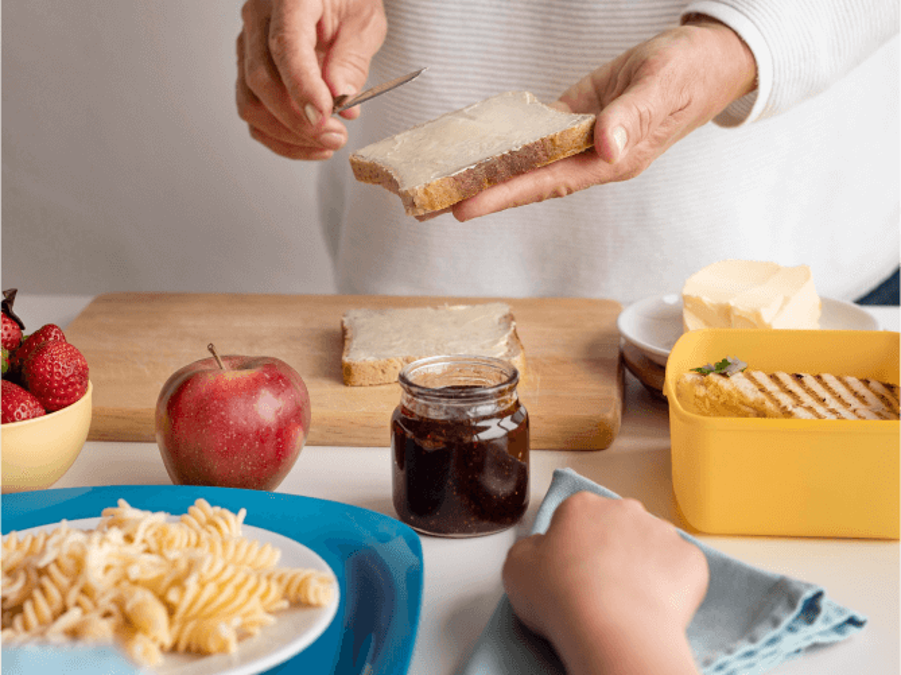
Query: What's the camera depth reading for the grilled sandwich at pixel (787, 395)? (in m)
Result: The grilled sandwich at pixel (787, 395) sits 0.659 meters from the camera.
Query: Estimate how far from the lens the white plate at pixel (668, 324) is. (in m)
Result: In camera coordinates, the white plate at pixel (668, 324) has a depth of 0.842 meters.
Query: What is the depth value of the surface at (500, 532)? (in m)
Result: The image puts the surface at (500, 532) at a depth of 0.654 meters.
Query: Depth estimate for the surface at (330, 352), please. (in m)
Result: The scene depth at the surface at (330, 352) is 0.855 meters.
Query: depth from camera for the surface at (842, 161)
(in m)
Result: From the lens, the surface at (842, 161) is about 1.071 meters away.
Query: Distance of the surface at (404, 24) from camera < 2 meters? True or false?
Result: true
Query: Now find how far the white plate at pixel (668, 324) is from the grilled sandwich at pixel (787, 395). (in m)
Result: Between the grilled sandwich at pixel (787, 395) and the white plate at pixel (668, 324), the distance is 0.189 meters.
